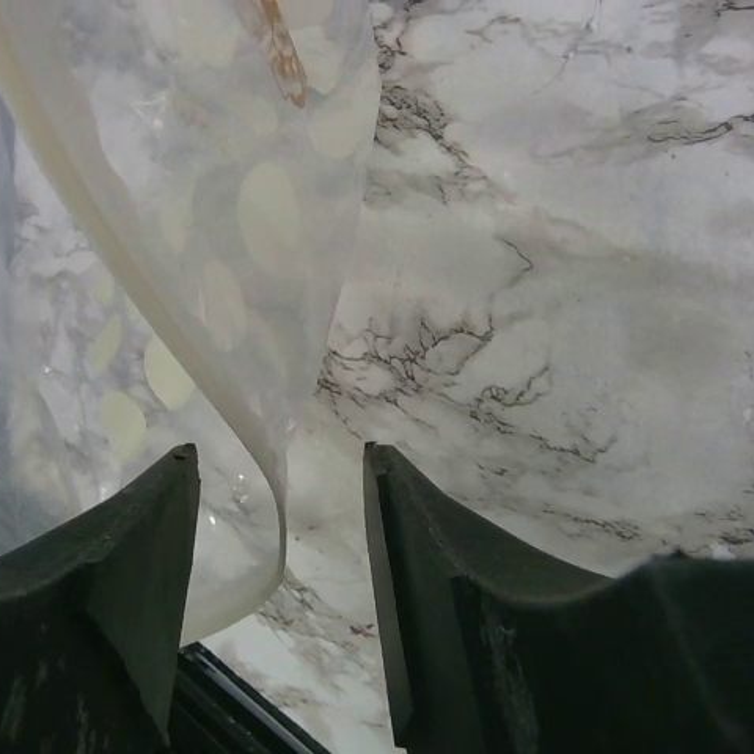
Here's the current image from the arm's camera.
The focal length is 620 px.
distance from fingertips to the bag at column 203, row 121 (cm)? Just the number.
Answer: 22.2
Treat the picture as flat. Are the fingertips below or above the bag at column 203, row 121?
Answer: below
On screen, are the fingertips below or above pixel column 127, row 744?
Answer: above
